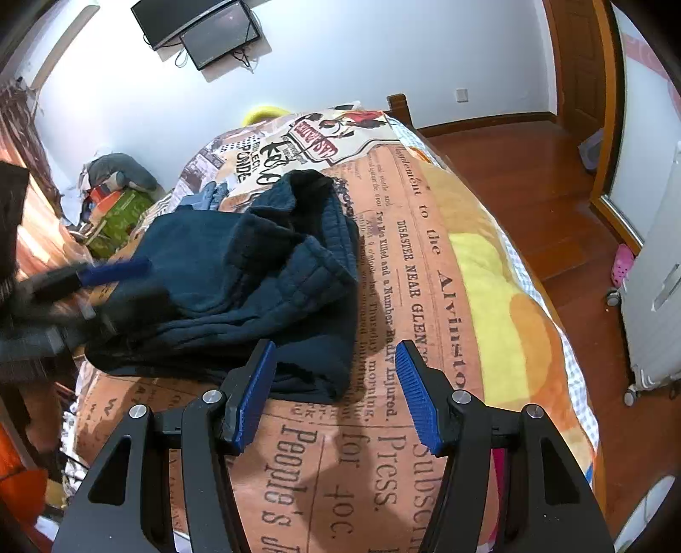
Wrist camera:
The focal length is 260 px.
* **estimated 3D distance, the spot at pixel [366, 370] to the spot at pixel [538, 149]:** 172 centimeters
* **depth at the spot at pixel [483, 386]:** 16 centimeters
* **the spot at pixel [325, 406] camera range:** 17 centimeters
* **lens-to-spot at pixel [366, 370] distance:** 18 centimeters
